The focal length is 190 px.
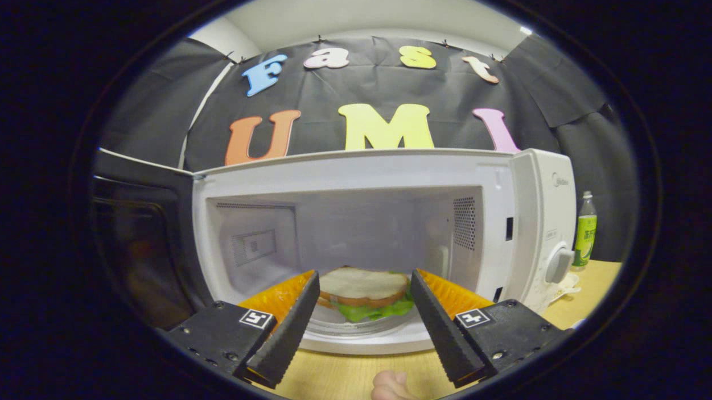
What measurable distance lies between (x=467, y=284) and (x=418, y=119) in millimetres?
572

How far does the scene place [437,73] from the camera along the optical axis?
1.866 ft

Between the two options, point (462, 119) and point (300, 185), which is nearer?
point (300, 185)

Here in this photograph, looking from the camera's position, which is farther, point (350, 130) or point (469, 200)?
point (350, 130)

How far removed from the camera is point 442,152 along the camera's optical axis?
121 millimetres

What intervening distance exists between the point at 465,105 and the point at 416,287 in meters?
0.751

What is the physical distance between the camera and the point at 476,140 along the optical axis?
0.501m

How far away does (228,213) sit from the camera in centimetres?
17.7

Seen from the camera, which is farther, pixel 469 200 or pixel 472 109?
pixel 472 109

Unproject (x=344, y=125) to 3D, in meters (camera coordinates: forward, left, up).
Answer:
(0.536, 0.037, 0.270)

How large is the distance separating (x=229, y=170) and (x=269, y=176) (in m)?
0.048

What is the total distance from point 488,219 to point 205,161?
2.607ft

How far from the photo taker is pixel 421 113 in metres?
0.539

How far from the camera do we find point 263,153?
515mm

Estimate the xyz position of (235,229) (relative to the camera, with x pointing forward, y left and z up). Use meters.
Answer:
(0.189, 0.151, -0.041)

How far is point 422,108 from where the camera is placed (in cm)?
54.4

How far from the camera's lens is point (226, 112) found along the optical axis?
0.530 metres

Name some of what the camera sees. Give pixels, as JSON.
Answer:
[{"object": "microwave oven", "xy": [357, 233]}, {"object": "green-labelled bottle", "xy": [584, 230]}, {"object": "sandwich", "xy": [363, 290]}]
